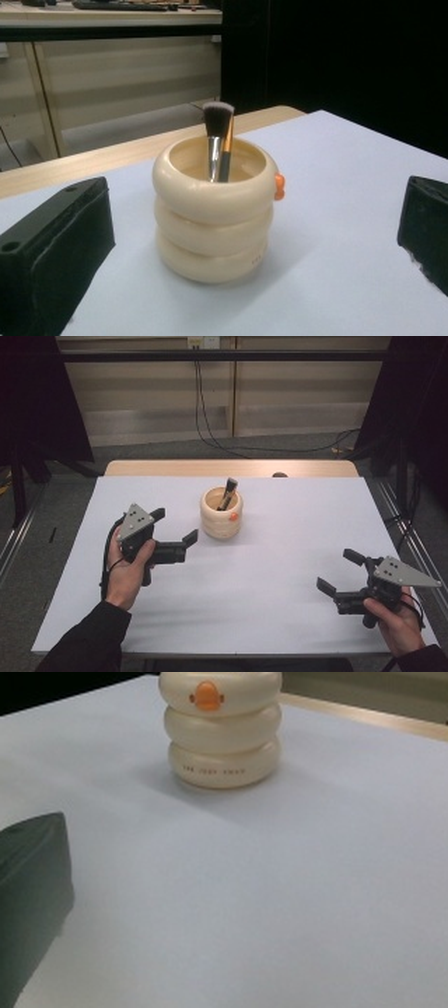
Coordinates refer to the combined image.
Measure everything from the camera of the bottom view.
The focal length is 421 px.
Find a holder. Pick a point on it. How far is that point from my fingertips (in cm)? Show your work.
Where the fingertips would meet: at (268, 822), depth ≈ 11.2 cm
Holder: at (219, 719), depth ≈ 32.5 cm
Ahead = object depth - fingertip depth = 32.5 - 11.2 = 21.3 cm
Right of the fingertips ≈ -2.1 cm
Down from the fingertips ≈ -6.8 cm
Straight-line distance = √(ahead² + right² + down²) = √(21.3² + (-2.1)² + (-6.8)²) = 22.5 cm
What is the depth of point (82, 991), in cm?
19.7
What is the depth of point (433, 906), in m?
0.231
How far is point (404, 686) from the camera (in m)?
1.488
